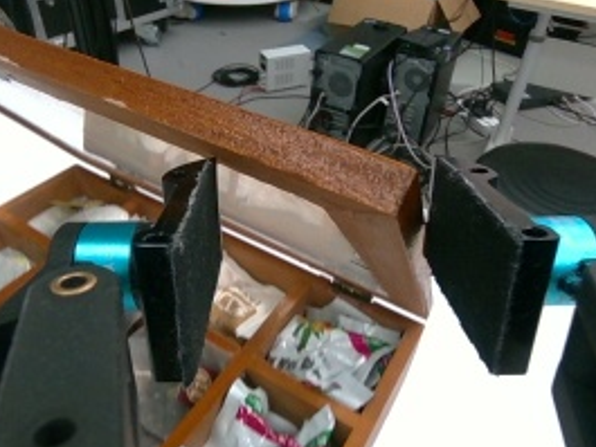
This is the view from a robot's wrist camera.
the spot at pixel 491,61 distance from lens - 2.4 m
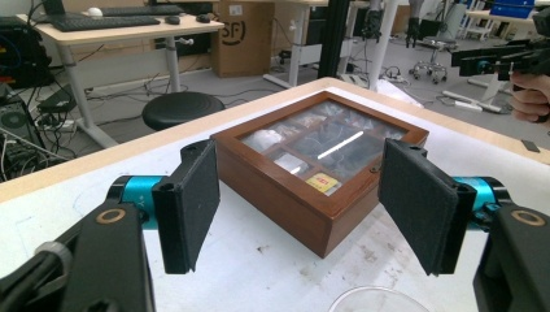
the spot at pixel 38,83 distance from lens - 2.1 m
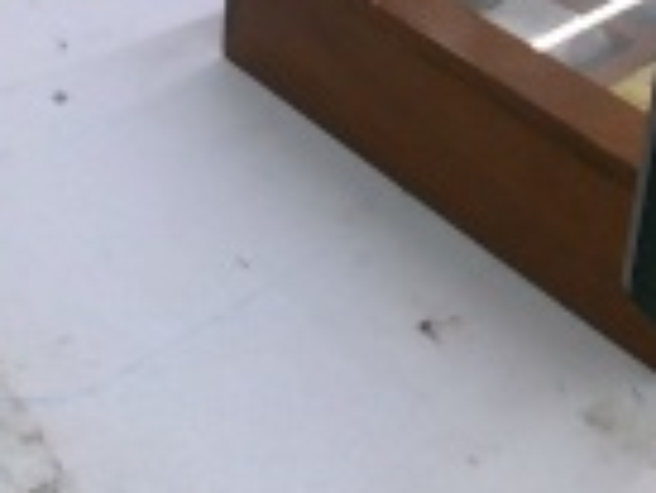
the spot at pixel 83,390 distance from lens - 0.3 m
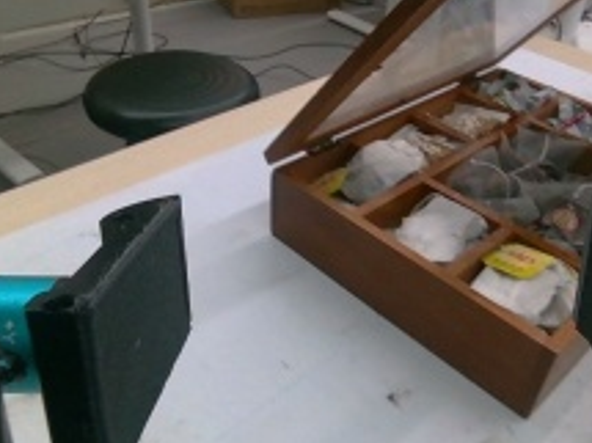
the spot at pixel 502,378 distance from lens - 0.3 m
